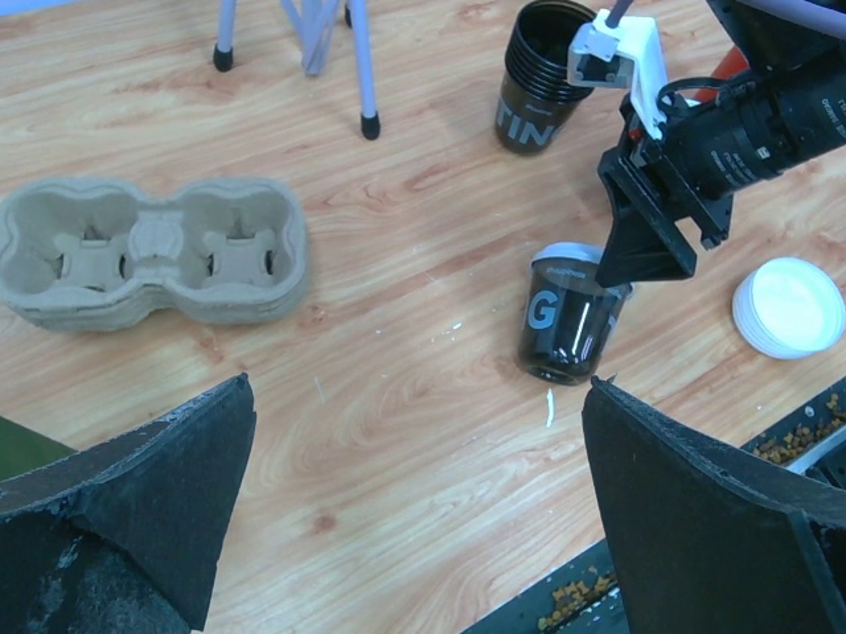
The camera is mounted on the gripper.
Question: How about the cup at pixel (575,307), does it exceed 200mm across?
Answer: No

Question: how long the cup at pixel (575,307) in real life
In millimetres, please. Roughly is fine.
Answer: 113mm

Question: Looking at the white lid at pixel (789,304), how wide is it? In millimetres, please. Roughly is fine.
Answer: 97mm

Question: Tell me which of the white lid at pixel (789,304) and the cup at pixel (575,307) is more distant from the lens.
Answer: The white lid

